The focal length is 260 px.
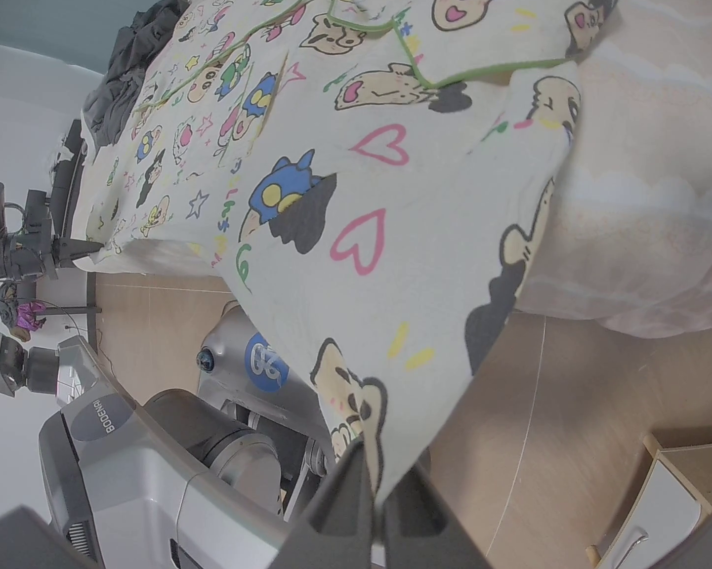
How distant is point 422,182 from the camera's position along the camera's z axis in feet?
0.347

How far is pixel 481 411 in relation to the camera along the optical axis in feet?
1.465

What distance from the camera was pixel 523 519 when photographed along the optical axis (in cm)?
37.0

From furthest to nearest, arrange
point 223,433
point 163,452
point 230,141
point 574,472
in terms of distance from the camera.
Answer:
point 574,472 > point 223,433 > point 230,141 > point 163,452

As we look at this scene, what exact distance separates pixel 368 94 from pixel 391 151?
0.047 meters

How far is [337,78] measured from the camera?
14.4cm

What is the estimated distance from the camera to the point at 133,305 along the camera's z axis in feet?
3.962

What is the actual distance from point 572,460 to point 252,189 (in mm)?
696

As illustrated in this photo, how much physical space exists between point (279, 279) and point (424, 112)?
11.4 cm

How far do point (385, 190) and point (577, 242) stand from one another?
0.306 feet

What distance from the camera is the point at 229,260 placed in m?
0.161

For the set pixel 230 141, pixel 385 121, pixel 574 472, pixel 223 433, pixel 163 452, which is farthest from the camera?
pixel 574 472

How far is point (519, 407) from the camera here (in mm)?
415

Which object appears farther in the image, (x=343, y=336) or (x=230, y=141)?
(x=230, y=141)

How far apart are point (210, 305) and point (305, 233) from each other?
897 mm

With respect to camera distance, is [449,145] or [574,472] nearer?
[449,145]

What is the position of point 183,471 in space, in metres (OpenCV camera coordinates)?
(-0.125, 0.129, 0.133)

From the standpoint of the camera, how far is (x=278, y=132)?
0.527 ft

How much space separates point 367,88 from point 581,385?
1.897 ft

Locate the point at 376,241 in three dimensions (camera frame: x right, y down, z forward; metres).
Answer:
(0.008, -0.018, 0.106)

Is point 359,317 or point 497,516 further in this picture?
point 497,516

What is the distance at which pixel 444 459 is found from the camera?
0.467 m

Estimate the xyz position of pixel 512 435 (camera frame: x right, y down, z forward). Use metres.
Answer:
(0.320, 0.306, 0.414)
